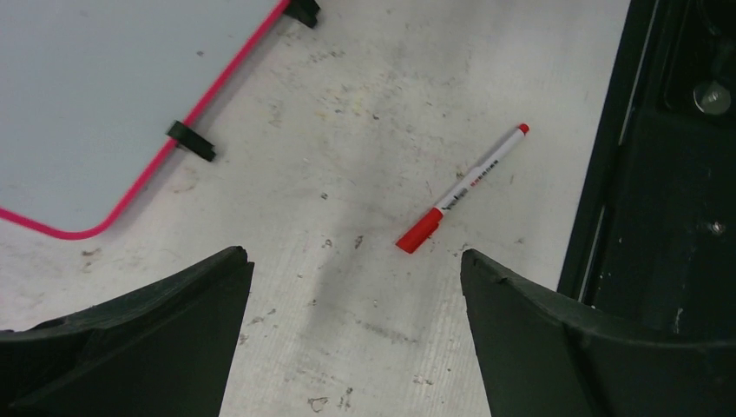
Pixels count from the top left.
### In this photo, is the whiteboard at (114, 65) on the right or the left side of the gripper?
left

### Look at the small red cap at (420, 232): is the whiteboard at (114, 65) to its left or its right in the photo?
left

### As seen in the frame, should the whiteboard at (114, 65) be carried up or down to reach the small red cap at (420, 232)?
down

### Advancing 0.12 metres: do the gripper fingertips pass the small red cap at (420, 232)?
yes

